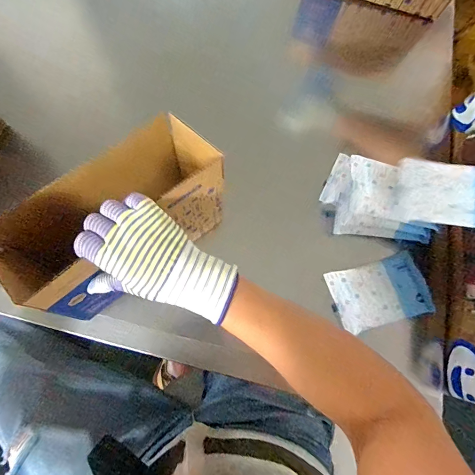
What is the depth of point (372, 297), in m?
0.452
